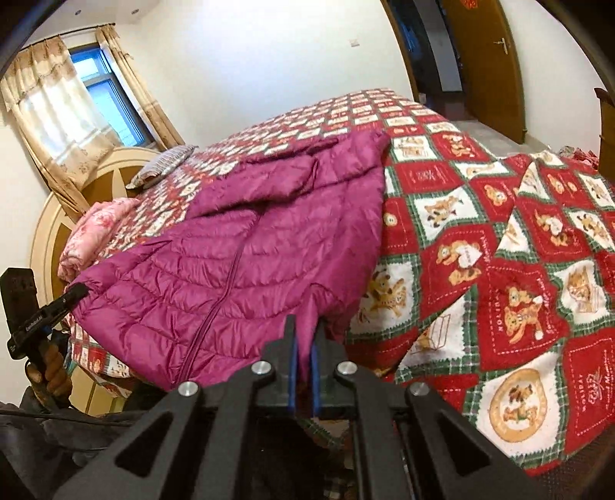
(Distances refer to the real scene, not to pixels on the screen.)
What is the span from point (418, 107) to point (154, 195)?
125.2 centimetres

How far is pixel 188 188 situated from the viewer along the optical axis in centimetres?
75.5

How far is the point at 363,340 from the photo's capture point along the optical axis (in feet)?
0.636

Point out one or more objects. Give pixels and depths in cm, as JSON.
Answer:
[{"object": "pillow", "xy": [162, 167], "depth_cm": 133.8}, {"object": "bed", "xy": [500, 250], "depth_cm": 14.2}]

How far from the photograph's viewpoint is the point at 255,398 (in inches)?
2.55

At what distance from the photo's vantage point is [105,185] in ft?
3.803

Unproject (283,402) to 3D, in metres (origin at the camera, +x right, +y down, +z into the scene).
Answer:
(-0.005, 0.044, 0.065)

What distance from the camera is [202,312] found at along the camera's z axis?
200 mm

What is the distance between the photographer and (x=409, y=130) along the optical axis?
1.410 ft

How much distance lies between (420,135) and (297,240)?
37.7 cm

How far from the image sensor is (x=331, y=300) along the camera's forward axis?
0.424ft

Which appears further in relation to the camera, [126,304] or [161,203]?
[161,203]

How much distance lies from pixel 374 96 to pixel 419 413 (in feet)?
3.822

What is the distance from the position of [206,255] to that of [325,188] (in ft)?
0.584

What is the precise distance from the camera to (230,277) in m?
0.225

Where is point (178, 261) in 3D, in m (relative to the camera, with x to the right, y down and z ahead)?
(-0.151, 0.000, 0.263)

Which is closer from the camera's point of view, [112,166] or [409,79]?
[112,166]

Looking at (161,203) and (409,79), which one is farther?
(409,79)
